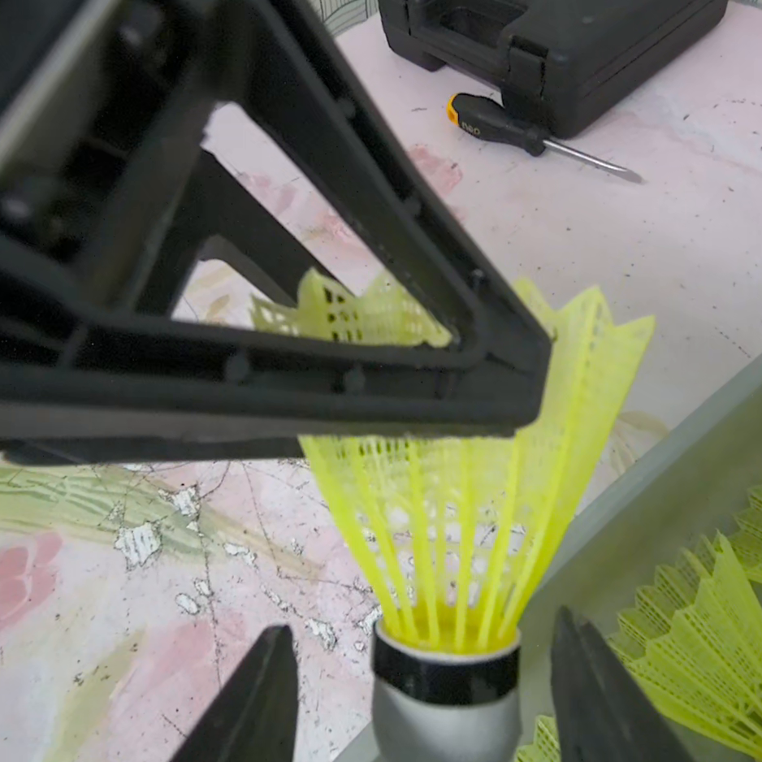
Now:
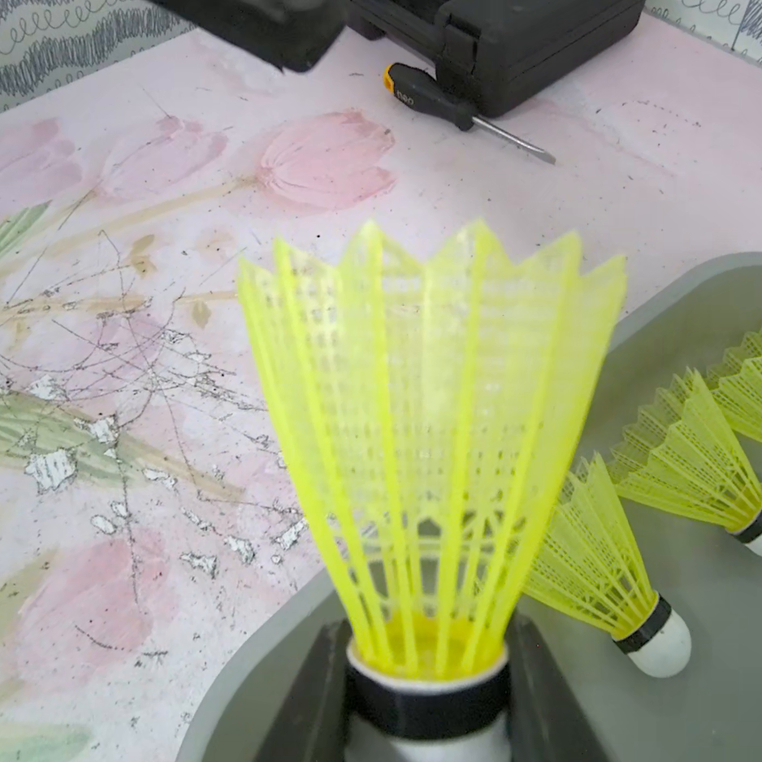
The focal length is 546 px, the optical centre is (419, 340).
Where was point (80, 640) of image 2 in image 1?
[167, 731]
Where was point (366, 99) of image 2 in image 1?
[431, 133]
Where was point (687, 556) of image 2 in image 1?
out of view
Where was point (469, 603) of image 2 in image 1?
moved
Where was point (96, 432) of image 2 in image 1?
[178, 504]
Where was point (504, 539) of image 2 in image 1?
moved
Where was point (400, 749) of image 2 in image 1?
moved
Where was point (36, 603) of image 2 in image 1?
[126, 688]
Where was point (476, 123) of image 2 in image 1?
[548, 146]
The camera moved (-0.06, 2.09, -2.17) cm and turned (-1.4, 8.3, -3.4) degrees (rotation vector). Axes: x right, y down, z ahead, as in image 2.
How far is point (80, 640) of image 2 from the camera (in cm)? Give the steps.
Match in image 1: (167, 731)
Lens distortion: small, but non-square pixels can throw off triangulation
Depth by eye ≈ 24.7 cm
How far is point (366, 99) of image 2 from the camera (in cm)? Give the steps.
Match in image 1: (431, 133)
Lens distortion: small, but non-square pixels can throw off triangulation
Depth by eye ≈ 45.8 cm
